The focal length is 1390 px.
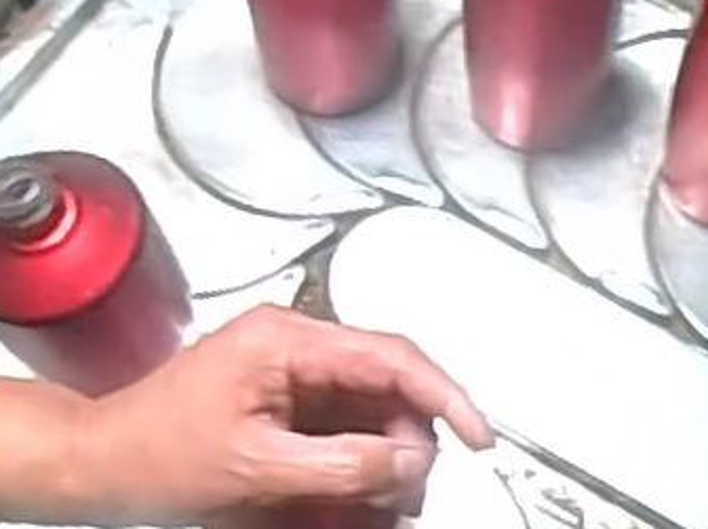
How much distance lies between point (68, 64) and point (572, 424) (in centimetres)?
35.6

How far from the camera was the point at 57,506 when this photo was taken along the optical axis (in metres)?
0.464

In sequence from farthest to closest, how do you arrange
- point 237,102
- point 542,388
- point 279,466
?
point 237,102
point 542,388
point 279,466

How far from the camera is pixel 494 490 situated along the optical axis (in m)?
0.706

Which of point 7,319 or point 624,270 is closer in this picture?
point 7,319

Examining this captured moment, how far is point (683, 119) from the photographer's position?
745 mm

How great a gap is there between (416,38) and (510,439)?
0.244m

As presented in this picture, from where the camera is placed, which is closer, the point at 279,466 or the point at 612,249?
the point at 279,466

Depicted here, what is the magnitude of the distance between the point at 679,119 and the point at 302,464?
1.278 feet

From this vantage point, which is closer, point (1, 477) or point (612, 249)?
point (1, 477)

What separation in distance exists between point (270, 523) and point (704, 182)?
34.5 cm

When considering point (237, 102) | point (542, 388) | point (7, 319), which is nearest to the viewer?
point (7, 319)

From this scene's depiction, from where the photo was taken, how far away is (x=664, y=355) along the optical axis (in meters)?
0.718

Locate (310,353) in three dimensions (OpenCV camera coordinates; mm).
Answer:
(-13, 28, 456)

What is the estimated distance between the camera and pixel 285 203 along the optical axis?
0.766 meters

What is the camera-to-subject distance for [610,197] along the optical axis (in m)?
0.761

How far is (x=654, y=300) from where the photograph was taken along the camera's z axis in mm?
732

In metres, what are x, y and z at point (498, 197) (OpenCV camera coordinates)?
(0.080, -0.037, 0.771)

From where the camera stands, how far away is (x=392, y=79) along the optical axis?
2.629ft

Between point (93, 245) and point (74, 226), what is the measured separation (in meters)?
0.011

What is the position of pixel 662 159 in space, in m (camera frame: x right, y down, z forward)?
(0.173, -0.059, 0.768)

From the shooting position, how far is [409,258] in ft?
2.465

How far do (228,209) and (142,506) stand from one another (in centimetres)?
33.2
